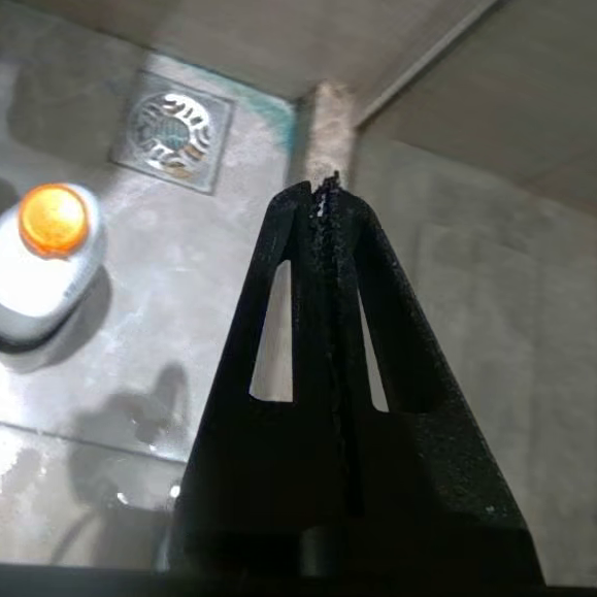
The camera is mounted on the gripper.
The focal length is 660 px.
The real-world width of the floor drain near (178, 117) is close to 3.8 in.
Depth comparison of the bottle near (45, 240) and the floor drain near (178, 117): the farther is the floor drain.
